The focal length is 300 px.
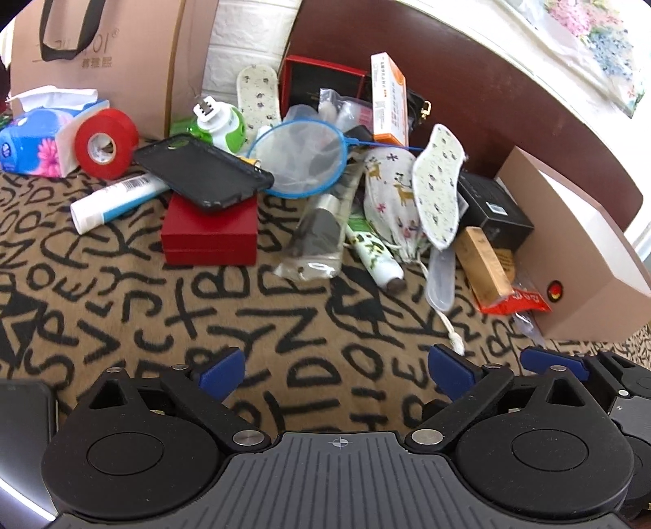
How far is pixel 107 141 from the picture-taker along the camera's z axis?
8.36 inches

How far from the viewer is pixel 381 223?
27.7 centimetres

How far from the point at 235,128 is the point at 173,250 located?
0.152m

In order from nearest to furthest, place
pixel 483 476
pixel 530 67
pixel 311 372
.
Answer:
pixel 483 476 → pixel 311 372 → pixel 530 67

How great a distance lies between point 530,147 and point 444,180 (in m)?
0.264

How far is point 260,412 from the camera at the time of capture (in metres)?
0.155

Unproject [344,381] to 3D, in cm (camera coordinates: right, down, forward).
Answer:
(0.4, 6.7, 18.6)

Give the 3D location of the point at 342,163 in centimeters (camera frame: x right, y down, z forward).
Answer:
(0.5, -10.5, 26.9)

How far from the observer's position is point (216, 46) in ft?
1.027

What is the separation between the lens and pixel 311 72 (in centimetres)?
31.4

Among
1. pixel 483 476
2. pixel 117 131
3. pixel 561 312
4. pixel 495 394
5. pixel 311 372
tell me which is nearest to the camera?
pixel 483 476

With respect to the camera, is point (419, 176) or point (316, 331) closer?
point (316, 331)

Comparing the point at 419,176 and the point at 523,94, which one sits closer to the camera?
the point at 419,176

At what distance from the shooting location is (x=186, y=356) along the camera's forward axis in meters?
0.162

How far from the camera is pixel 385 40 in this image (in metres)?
0.315

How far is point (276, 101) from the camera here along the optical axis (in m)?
0.353

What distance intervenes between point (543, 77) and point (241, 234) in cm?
53.6

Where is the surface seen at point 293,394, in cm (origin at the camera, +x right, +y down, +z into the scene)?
(-2.6, 7.0, 17.0)

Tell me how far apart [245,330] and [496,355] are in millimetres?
214

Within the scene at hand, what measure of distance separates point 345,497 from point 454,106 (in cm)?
47.9

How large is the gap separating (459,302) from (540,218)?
17.7cm

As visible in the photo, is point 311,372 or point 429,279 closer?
point 311,372

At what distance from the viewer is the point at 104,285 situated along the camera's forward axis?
0.543ft
